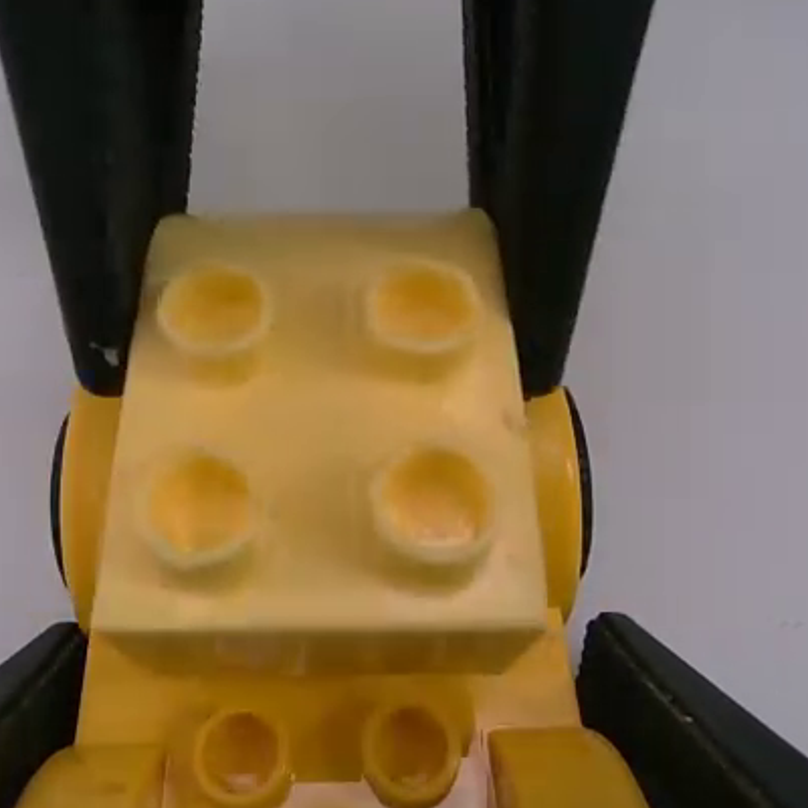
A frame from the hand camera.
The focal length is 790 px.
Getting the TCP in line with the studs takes 0.007 m to the right and 0.036 m up.
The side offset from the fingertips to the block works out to 0.002 m to the left.
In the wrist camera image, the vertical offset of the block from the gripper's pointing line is 0.039 m up.
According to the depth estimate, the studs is 0.062 m from the camera.
